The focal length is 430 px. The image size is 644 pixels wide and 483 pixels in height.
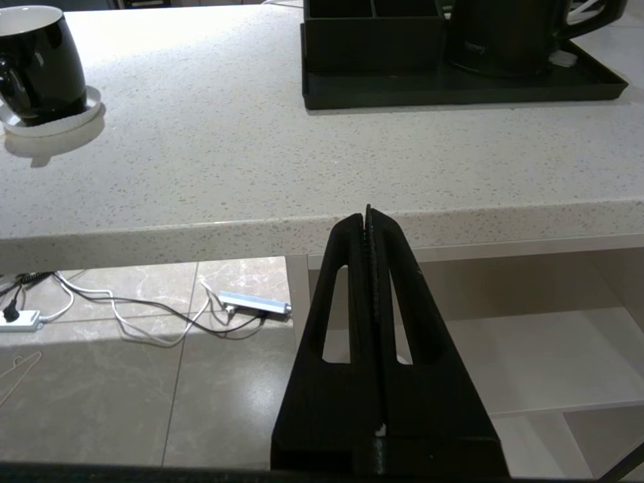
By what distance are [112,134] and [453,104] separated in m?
0.352

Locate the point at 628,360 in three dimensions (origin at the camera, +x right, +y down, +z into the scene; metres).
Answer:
(0.477, 0.186, 0.664)

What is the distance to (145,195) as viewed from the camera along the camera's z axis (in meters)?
0.358

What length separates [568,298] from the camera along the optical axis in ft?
2.435

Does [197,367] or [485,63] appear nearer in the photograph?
[485,63]

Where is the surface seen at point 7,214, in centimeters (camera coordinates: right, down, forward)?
(-24.8, -2.1, 34.4)

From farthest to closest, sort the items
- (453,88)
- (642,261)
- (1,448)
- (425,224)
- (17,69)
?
(1,448) > (642,261) > (453,88) > (17,69) > (425,224)

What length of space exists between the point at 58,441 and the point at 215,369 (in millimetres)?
430

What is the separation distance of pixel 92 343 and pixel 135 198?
1.197 metres

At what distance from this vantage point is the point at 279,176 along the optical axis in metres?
0.375

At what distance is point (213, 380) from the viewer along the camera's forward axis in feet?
4.120

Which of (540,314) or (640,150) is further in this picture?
(540,314)

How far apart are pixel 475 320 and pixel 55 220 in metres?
0.612

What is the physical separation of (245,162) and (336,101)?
12.9 cm

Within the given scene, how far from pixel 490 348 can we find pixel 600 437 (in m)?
0.476

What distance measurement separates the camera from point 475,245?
0.355 meters

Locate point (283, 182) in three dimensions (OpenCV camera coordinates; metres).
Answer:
(-0.033, -0.050, 0.368)

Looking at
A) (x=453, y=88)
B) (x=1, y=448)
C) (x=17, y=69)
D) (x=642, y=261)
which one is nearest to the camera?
(x=17, y=69)

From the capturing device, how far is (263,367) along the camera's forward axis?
1286 millimetres

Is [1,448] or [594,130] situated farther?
[1,448]

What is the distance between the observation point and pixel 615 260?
746 millimetres

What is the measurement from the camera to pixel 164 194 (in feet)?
1.179

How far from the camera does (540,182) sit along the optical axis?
0.357 metres
